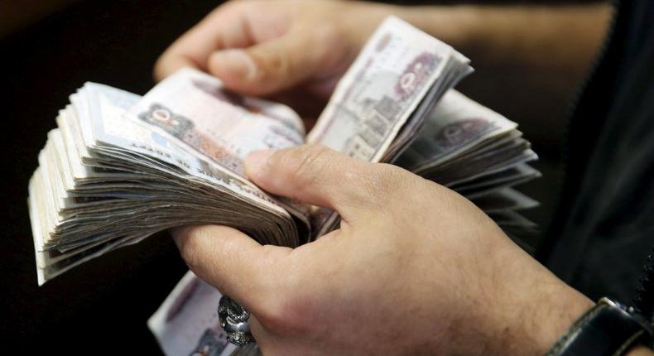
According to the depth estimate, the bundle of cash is 370mm from the camera.
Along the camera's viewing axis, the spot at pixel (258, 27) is 464mm out.
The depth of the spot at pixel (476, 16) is 502mm.
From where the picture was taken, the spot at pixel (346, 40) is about 454mm away.
